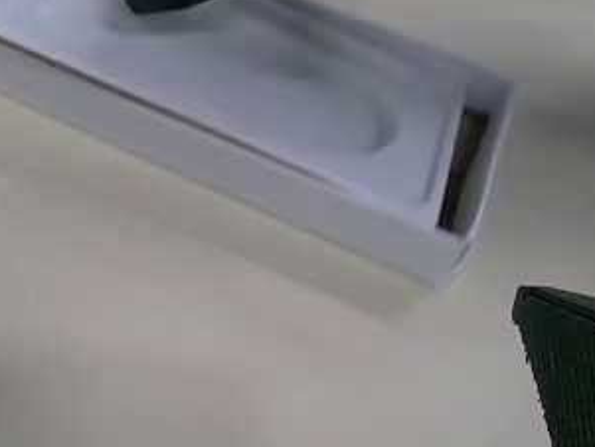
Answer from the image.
[INFO] depth margin the spot at pixel (390, 66) over the spot at pixel (58, 177) (cm): 5.6
[INFO] distance from camera to the spot at pixel (390, 178) (cm): 23.9
[INFO] the spot at pixel (323, 349) camera distance (cm): 21.1
[INFO] the spot at pixel (174, 184) z distance from camera (cm): 23.4
